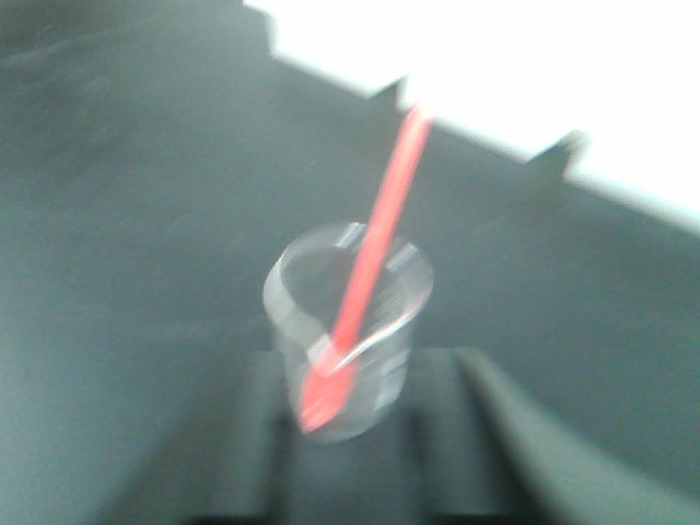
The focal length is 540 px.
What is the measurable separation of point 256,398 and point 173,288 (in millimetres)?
236

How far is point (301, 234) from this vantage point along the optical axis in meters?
0.36

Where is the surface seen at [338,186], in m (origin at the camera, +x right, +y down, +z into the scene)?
(-0.009, -0.046, 0.417)

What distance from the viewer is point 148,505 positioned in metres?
0.07

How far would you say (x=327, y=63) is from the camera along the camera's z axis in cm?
48.6

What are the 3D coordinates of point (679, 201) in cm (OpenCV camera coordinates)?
(21.5, -2.9, 35.6)

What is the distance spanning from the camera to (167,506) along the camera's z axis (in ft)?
0.22

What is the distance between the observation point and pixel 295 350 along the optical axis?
264mm

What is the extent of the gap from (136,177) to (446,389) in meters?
0.36

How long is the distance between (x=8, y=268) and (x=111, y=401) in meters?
0.12

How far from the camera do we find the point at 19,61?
0.57m

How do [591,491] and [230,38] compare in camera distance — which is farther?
[230,38]

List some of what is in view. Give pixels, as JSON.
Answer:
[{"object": "beaker", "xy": [347, 334]}]

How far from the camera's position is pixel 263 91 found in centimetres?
55.0

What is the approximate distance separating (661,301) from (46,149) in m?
0.46

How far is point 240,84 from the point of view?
0.56 m

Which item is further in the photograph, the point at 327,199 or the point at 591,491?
the point at 327,199

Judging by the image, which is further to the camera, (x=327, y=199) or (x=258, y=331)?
(x=327, y=199)
